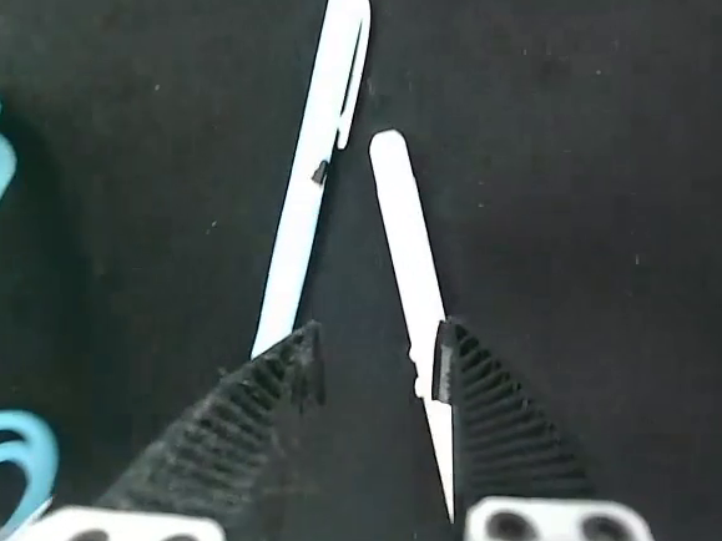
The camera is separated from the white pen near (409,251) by 7.2 in.
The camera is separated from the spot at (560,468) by 3.5 in.
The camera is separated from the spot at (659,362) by 7.5 in.
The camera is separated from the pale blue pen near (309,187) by 7.1 in.
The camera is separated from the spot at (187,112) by 7.1 in.
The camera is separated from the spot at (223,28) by 7.0 in.
